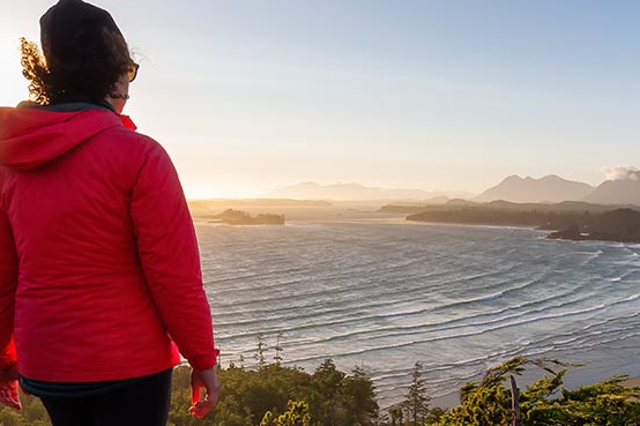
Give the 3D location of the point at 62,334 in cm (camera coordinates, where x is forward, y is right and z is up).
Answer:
(185, -72, -36)

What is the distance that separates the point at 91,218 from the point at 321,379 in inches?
791

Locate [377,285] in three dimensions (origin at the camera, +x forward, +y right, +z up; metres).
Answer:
(44.42, 4.50, -5.65)

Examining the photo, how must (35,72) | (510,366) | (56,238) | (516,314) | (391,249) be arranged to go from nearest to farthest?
1. (56,238)
2. (35,72)
3. (510,366)
4. (516,314)
5. (391,249)

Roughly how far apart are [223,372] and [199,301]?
2278 centimetres

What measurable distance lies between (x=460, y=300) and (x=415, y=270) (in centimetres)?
1414

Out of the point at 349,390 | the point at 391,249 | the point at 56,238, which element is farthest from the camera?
the point at 391,249

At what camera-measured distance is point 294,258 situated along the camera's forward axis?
206 ft

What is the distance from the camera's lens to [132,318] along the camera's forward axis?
6.18 feet

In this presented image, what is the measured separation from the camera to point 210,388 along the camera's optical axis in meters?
2.05

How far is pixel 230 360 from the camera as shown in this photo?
27508 mm

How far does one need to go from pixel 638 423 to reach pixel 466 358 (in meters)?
17.7

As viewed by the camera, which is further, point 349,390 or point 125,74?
point 349,390

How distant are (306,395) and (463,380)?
20.1 ft

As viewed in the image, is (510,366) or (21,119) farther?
(510,366)

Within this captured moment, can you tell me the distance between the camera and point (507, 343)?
84.4 ft

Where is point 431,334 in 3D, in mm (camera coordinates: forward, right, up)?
(28630, 5624, -6121)

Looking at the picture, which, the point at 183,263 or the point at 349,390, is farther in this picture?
the point at 349,390

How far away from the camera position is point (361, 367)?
80.6 feet

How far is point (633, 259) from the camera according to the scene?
193 ft

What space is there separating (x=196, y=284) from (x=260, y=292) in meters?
41.6

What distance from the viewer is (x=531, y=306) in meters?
34.3

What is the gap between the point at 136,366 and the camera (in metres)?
1.87
